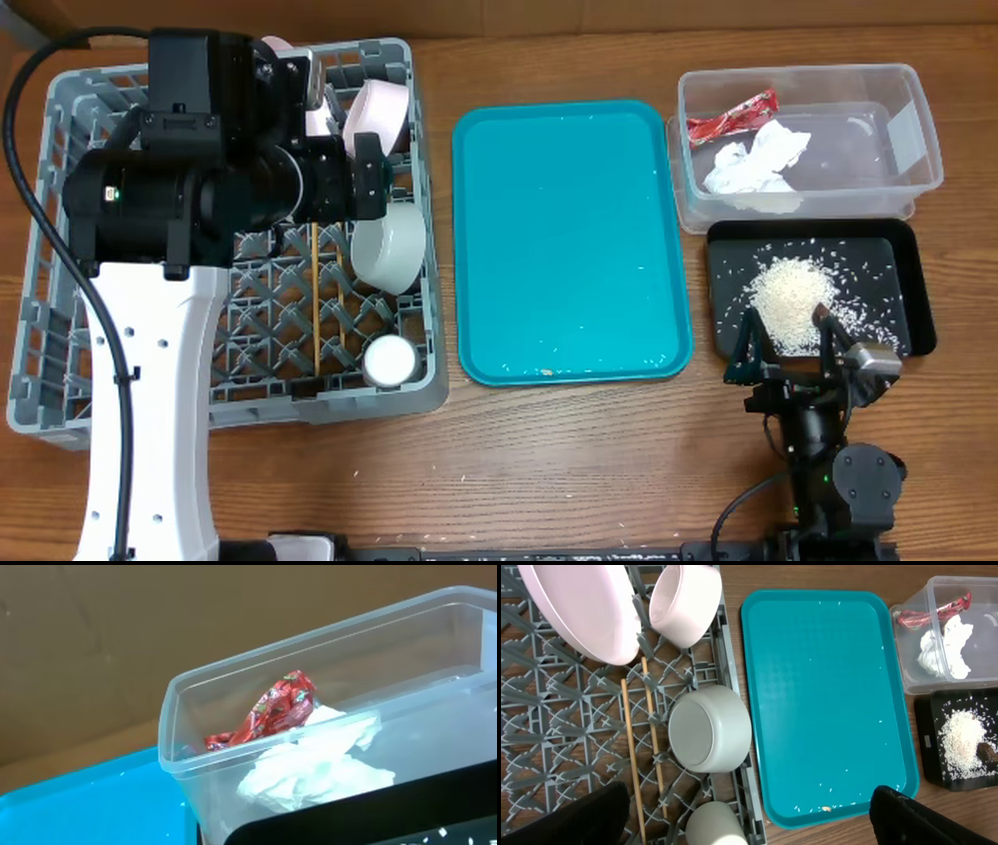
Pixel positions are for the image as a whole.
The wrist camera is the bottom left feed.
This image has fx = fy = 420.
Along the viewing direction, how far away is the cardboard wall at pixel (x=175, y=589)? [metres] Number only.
0.551

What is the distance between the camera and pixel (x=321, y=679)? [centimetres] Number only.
46.8

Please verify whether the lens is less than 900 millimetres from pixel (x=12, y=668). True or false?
true

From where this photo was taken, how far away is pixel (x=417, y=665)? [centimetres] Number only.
48.0

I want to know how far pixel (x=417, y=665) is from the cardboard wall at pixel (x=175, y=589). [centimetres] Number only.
31.1

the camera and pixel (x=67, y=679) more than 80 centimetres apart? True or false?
false

